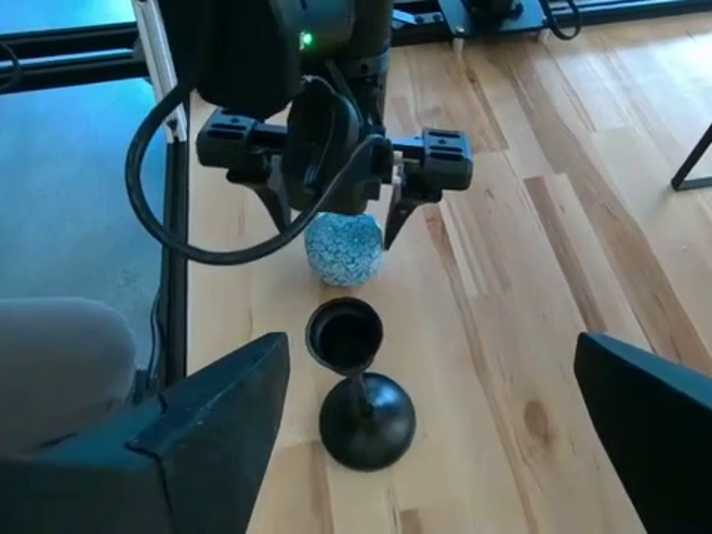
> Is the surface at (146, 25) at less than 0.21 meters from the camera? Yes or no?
no
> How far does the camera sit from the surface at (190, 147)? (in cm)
roughly 50 centimeters
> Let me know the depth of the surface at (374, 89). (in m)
roughly 0.29 meters
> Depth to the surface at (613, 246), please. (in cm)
roughly 41 centimeters
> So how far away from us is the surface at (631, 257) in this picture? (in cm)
roughly 40 centimeters
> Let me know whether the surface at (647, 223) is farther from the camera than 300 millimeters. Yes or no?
yes
